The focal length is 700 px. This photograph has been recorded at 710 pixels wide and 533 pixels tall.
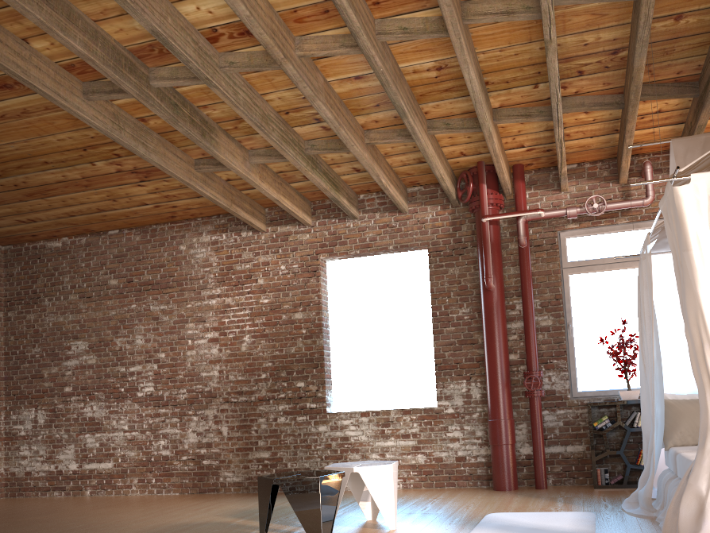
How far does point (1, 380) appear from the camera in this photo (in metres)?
9.38

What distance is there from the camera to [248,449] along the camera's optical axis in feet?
26.7

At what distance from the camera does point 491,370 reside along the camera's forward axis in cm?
712

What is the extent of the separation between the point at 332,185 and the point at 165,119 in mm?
2148

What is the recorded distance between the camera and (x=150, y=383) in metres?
8.70

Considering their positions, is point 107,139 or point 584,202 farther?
point 584,202

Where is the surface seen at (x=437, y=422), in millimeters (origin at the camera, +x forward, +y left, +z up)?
(7500, -903, -1697)

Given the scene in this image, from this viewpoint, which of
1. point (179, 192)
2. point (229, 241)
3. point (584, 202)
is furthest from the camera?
point (229, 241)

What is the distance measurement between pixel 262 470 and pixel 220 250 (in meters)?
2.72

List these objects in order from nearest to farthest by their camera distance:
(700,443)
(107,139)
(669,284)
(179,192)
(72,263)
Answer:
(700,443) → (669,284) → (107,139) → (179,192) → (72,263)

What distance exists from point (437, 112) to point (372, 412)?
3.35 m

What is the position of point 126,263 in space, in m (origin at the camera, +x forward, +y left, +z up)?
(9.10, 2.91, 0.03)

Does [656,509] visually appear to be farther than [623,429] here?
No

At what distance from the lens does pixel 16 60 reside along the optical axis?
197 inches

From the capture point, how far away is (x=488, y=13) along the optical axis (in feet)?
15.6

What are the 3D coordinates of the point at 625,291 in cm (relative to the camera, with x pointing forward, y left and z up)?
(722, -282, -26)

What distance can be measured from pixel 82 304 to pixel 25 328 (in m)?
0.96

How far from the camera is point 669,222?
413 centimetres

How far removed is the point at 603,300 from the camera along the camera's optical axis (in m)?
7.28

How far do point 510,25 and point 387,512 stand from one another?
3.61m

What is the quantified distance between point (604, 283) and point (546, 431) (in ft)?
5.50

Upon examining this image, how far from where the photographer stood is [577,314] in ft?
24.1

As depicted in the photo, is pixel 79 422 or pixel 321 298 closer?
pixel 321 298
